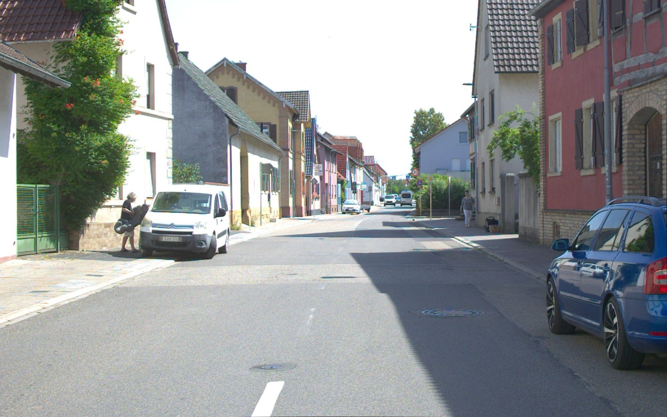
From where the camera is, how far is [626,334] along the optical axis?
9.79 metres

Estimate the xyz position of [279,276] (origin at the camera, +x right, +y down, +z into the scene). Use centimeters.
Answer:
(-92, 127, 2115)

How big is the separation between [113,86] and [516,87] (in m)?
19.0

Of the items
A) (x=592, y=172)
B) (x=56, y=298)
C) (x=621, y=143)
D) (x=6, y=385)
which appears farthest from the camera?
(x=592, y=172)

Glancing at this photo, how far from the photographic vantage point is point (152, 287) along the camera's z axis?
19.2m

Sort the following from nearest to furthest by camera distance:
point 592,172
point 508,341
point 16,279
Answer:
point 508,341, point 16,279, point 592,172

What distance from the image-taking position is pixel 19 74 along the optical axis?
25.6 m

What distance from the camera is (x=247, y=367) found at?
1034 centimetres

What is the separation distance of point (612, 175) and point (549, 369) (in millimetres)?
16259

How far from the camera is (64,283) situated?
1979cm

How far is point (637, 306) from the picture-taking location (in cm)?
956

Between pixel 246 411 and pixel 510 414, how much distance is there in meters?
1.80

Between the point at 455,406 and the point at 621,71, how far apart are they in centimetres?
1752

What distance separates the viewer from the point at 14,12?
98.7ft

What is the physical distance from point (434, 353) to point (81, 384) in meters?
3.37

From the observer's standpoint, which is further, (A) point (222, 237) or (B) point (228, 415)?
(A) point (222, 237)

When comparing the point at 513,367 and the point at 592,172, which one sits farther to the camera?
the point at 592,172

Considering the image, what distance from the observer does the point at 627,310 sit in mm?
9744

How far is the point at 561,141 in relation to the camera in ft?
103

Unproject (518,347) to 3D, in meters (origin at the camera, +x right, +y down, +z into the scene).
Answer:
(1.81, 1.38, 11.52)

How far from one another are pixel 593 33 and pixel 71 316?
15661mm

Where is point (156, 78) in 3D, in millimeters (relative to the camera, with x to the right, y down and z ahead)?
(-5198, -3723, 35332)
